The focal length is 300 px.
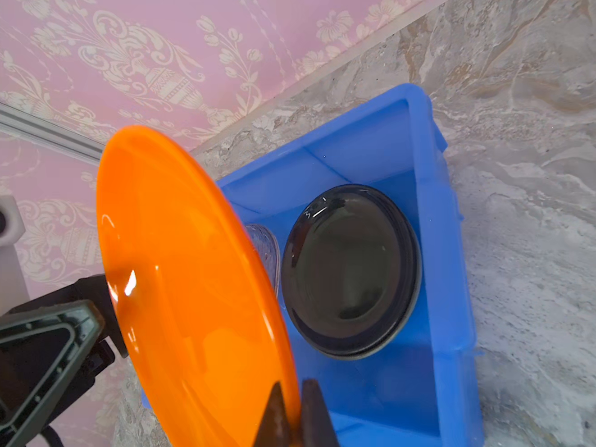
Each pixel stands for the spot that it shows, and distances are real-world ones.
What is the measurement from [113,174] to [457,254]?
178 millimetres

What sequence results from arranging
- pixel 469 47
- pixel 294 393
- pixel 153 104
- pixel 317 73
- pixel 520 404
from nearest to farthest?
pixel 294 393 < pixel 520 404 < pixel 469 47 < pixel 317 73 < pixel 153 104

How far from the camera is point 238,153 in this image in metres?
0.536

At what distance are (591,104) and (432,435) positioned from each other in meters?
0.258

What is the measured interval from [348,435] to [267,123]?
1.356 ft

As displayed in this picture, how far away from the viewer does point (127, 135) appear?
11.0 cm

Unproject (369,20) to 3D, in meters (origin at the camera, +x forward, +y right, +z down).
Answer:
(0.395, 0.091, -0.242)

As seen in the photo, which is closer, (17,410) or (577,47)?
(17,410)

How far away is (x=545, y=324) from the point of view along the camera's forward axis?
21.3 centimetres

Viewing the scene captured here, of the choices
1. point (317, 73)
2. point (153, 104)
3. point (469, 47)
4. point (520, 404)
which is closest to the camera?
point (520, 404)

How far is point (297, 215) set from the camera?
1.292 feet

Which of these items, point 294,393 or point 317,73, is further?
point 317,73

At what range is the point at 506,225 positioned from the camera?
0.243 meters

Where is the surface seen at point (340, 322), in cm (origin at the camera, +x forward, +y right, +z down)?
(28.1, 3.9, 8.6)

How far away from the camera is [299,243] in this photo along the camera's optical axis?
0.336 metres

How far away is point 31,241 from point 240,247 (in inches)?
29.49

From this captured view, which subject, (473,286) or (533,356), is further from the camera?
(473,286)

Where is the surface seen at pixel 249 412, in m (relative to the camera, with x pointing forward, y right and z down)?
(0.118, -0.019, 0.069)

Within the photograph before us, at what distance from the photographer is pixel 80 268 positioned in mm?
662

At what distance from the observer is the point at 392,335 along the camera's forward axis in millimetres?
245

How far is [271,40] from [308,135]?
229 mm

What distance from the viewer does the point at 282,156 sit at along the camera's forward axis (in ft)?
0.974
